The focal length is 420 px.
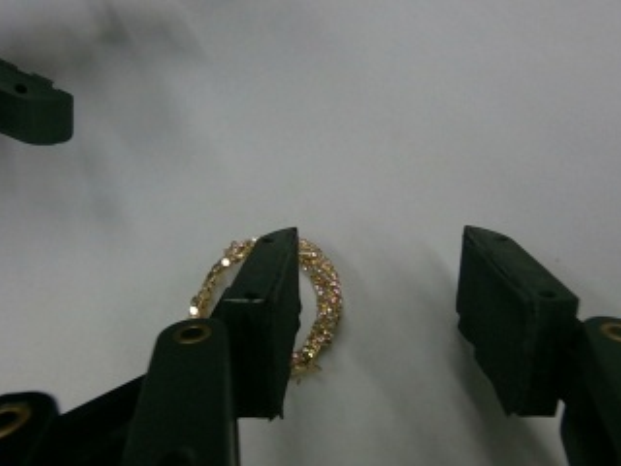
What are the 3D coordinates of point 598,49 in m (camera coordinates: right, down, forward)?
(0.109, -0.070, 0.150)

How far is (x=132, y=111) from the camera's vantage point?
18.9cm

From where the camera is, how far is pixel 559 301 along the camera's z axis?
0.065 m

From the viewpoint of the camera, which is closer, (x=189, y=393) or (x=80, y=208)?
(x=189, y=393)

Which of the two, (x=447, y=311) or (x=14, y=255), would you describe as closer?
(x=447, y=311)

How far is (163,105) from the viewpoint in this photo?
186mm

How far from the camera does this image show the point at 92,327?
13.8 cm

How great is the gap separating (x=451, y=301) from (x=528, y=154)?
5.9cm

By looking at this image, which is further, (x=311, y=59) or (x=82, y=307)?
(x=311, y=59)

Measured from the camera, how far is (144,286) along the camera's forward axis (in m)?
0.141

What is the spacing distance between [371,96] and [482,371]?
0.354 ft

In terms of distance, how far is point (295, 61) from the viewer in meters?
0.183

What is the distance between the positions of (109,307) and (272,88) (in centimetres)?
10.4

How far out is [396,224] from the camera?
0.434 feet

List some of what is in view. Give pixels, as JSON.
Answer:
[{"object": "hoop", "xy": [323, 292]}]

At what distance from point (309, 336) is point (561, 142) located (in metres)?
0.104

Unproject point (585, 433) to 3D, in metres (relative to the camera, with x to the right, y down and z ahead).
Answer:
(0.042, 0.031, 0.061)

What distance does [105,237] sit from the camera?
15.6 cm
